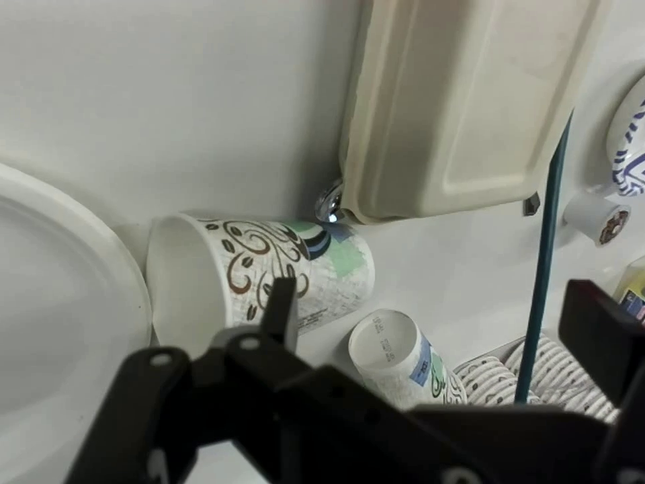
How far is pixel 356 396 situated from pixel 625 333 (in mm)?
79

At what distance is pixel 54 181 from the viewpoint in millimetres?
232

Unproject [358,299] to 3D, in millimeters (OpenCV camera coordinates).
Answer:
(22, 35, 299)

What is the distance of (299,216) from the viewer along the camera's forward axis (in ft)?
1.051

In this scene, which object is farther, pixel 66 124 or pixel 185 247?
pixel 185 247

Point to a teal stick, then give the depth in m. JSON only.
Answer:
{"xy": [543, 269], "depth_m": 0.323}

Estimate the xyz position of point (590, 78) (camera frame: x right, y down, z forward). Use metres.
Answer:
(0.223, -0.136, 0.405)

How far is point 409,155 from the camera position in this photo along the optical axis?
9.87 inches

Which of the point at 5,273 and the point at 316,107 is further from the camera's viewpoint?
the point at 316,107

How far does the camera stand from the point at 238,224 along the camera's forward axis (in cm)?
25.4

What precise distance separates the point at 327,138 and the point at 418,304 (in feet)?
0.703

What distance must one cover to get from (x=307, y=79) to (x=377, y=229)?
0.135 meters

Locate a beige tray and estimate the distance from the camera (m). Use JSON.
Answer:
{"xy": [473, 135], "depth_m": 0.254}

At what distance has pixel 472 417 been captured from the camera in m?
0.093

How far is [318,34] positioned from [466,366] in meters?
0.437

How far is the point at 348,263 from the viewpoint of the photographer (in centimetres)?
28.7

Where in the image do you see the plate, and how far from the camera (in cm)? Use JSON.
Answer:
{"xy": [3, 303], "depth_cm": 24.7}

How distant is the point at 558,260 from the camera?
0.562 m

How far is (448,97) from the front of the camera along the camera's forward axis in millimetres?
232
